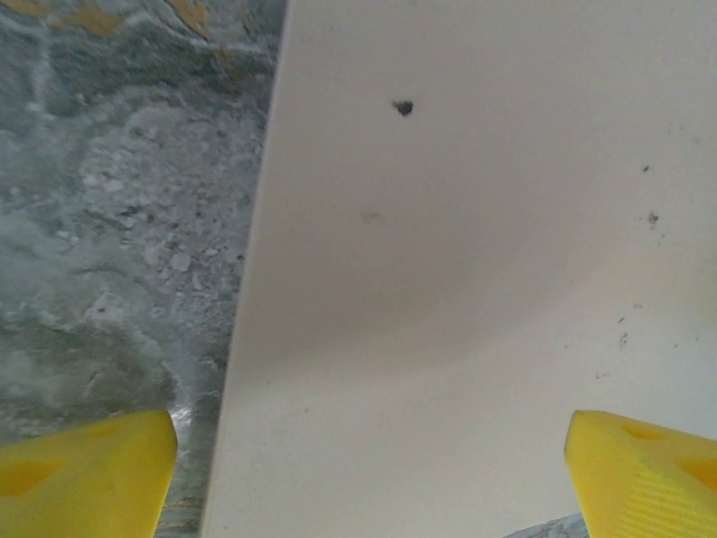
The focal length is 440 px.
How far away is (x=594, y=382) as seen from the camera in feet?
0.484

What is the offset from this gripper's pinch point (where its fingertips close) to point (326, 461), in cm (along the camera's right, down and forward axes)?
(-1.1, 1.5, 2.1)

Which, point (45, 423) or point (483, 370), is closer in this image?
point (45, 423)

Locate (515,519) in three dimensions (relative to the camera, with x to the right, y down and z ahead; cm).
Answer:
(5.6, 9.2, 16.0)

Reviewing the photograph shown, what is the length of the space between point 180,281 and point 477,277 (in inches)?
2.81

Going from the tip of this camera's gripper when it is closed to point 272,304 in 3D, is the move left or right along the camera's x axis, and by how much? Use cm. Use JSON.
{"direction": "left", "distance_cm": 2.1}

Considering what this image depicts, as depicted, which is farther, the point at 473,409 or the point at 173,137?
the point at 473,409

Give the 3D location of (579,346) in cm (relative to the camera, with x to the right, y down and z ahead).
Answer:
(6.8, 2.4, 13.8)

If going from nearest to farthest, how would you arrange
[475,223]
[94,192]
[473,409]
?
[94,192], [475,223], [473,409]

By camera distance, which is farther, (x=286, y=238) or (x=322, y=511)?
(x=322, y=511)

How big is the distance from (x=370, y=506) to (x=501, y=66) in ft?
0.396

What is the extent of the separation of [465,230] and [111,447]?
0.086 metres

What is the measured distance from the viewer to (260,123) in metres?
0.087

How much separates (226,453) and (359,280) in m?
0.053

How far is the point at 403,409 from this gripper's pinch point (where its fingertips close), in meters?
0.028

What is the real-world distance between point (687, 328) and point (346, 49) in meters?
0.156

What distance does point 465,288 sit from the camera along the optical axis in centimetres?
11.4

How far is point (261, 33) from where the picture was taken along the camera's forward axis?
82mm

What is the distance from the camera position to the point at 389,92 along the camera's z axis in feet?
0.296

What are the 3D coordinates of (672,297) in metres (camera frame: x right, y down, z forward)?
(0.106, 0.010, 0.149)

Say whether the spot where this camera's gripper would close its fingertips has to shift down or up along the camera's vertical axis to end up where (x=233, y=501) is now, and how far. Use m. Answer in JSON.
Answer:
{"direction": "down", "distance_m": 0.024}

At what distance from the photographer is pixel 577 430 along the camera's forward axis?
3.49 inches

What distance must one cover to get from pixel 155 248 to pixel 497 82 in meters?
0.082

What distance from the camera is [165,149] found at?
0.082 m

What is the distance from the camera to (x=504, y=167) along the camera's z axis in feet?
0.349

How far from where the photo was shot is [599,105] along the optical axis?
110mm

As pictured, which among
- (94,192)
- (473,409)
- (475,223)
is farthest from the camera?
(473,409)
